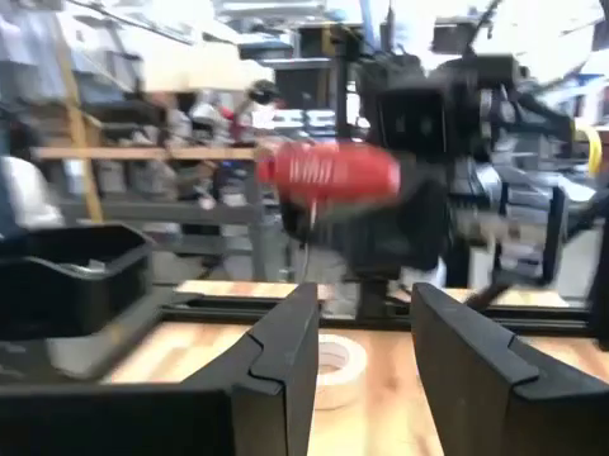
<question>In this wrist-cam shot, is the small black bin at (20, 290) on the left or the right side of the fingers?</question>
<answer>left</answer>
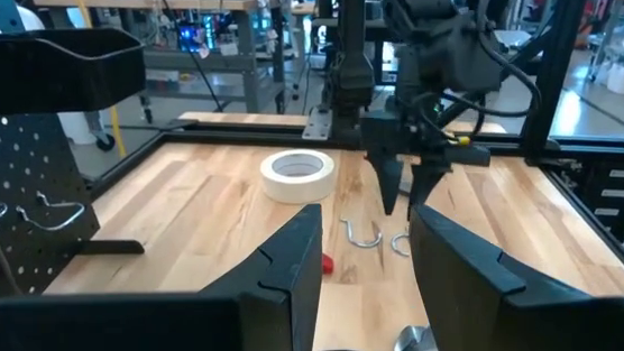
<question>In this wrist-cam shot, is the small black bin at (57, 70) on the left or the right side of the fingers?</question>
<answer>left</answer>
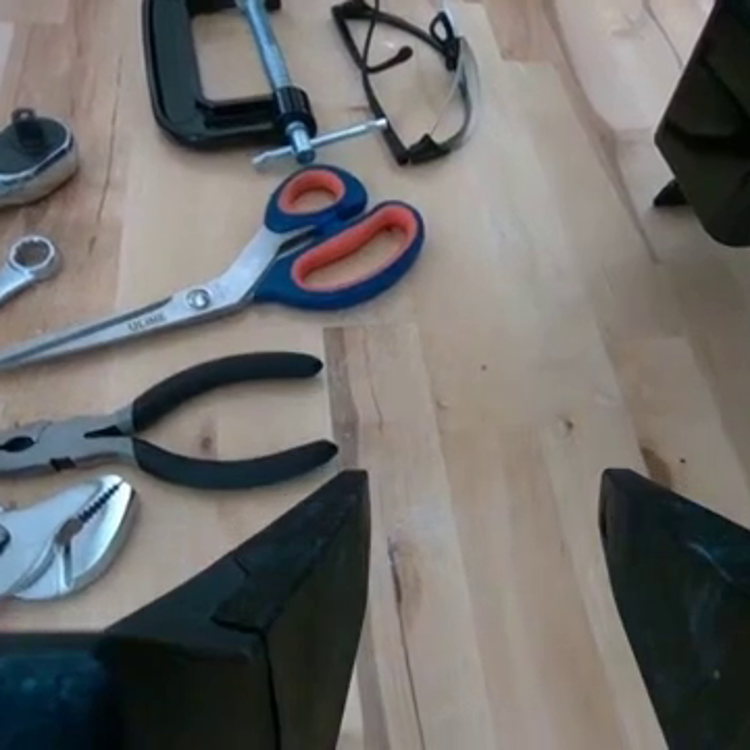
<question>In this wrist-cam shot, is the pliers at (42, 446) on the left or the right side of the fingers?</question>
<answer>left</answer>
